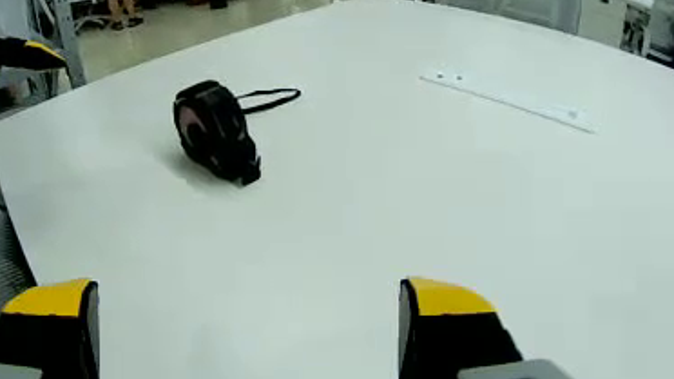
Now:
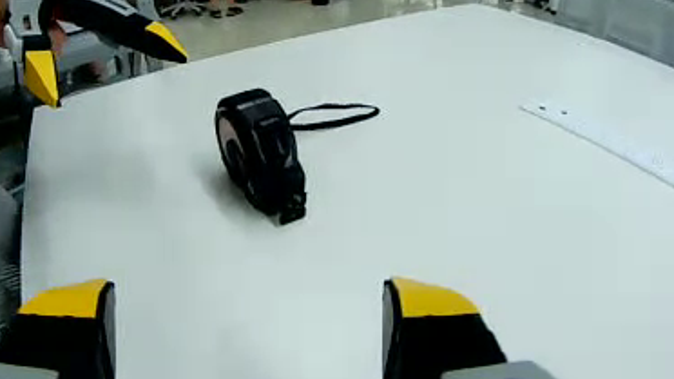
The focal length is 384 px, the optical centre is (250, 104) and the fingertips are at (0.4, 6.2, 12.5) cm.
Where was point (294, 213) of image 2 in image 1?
[252, 175]
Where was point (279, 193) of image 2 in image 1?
[239, 161]
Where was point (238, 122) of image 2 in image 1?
[199, 107]
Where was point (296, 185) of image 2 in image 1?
[249, 154]
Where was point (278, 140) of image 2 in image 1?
[233, 118]
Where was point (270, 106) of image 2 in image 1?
[222, 92]
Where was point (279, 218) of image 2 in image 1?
[241, 181]
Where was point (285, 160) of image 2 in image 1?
[239, 134]
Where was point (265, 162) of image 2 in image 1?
[224, 137]
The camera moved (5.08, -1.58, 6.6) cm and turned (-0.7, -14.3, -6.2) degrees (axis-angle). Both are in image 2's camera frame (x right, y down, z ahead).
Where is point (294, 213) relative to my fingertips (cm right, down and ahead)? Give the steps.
Match in image 1: (252, 175)
Lens distortion: small
Without the rotation = (252, 175) rotated by (0.7, 14.3, 6.2) degrees = (342, 177)
Shift in x = 342 - 294 = 48 px
Pixels from centre = 342 - 250 = 92 px
Depth = (focal length · move right - pixels from centre · move ahead) / shift = (384 · 5.08 - 92 · 6.6) / 48 = (1950.72 - 607.2) / 48 = 1343.52 / 48 = 28.0 cm
Right of the camera ≈ 3.3 cm
Down from the camera ≈ 8.2 cm
Offset = (right, down, depth) - fingertips = (3.3, 8.2, 28.0) - (0.4, 6.2, 12.5) = (2.9, 2.0, 15.5) cm
Would the fingertips close on that exact spot? no
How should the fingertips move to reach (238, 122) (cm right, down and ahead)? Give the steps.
Match in image 1: (199, 107)
Lens distortion: small
Without the rotation = (199, 107) rotated by (0.7, 14.3, 6.2) degrees = (295, 102)
Shift in x = 295 - 238 = 57 px
Pixels from centre = 295 - 250 = 45 px
Depth = (focal length · move right - pixels from centre · move ahead) / shift = (384 · 5.08 - 45 · 6.6) / 57 = (1950.72 - 297) / 57 = 1653.72 / 57 = 29.0 cm
Right of the camera = (x - centre x) · depth / focal length = (238 - 250) · 29.0 / 384 = -0.9 cm
Down from the camera = (y - centre y) · depth / focal length = (122 - 104) · 29.0 / 384 = 1.4 cm
Offset = (right, down, depth) - fingertips = (-0.9, 1.4, 29.0) - (0.4, 6.2, 12.5) = (-1.3, -4.8, 16.5) cm
Would the fingertips close on that exact spot? no
